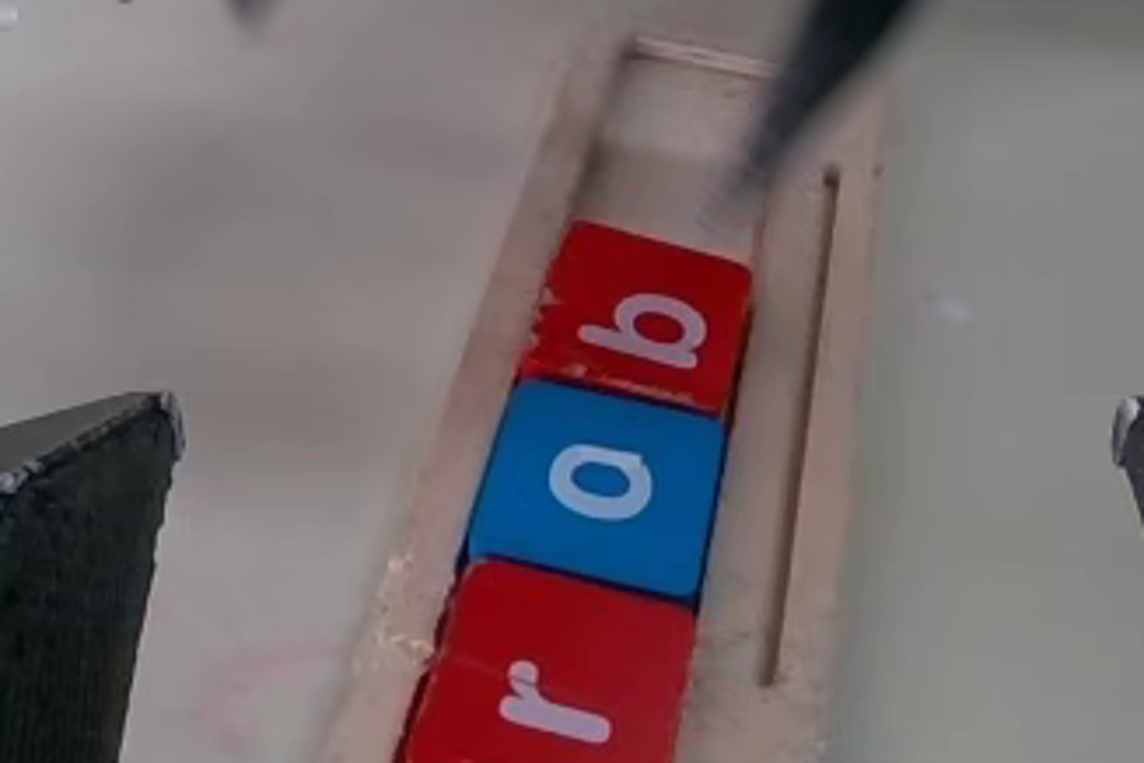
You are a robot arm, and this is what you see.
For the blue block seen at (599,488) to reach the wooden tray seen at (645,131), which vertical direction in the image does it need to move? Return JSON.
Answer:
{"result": "up"}
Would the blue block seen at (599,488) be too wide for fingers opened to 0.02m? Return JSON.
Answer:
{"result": true}
